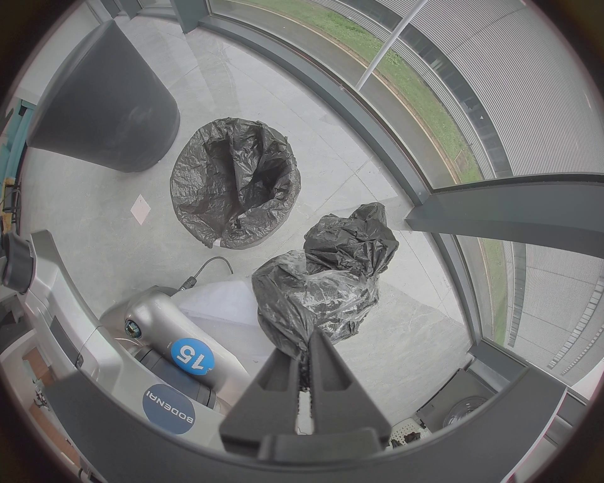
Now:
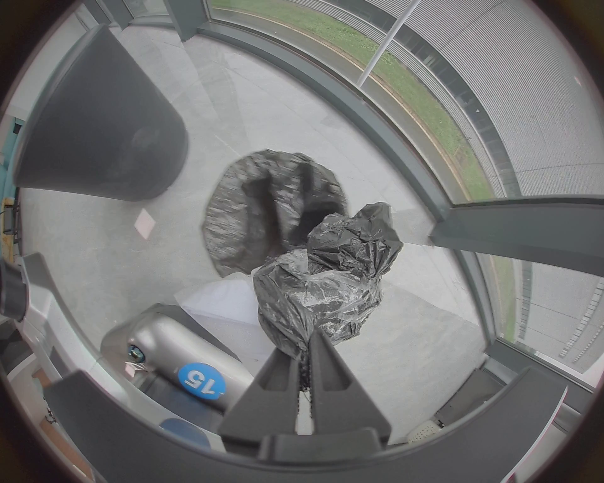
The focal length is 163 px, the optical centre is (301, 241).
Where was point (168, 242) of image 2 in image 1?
[153, 210]
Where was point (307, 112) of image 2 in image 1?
[289, 98]
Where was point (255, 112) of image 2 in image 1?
[241, 97]
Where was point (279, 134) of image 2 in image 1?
[261, 116]
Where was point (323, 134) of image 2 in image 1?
[302, 118]
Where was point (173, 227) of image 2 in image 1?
[159, 196]
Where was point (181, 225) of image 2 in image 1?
[166, 195]
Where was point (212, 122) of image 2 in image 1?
[202, 105]
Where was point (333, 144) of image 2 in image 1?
[311, 127]
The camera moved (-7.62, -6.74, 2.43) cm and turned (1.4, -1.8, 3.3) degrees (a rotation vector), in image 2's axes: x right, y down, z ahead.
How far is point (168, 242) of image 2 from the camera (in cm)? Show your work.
Match in image 1: (153, 210)
Lens distortion: too large to triangulate
Depth by eye ≈ 41.7 cm
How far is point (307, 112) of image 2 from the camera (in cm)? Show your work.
Match in image 1: (289, 98)
Lens distortion: too large to triangulate
Depth by eye ≈ 44.9 cm
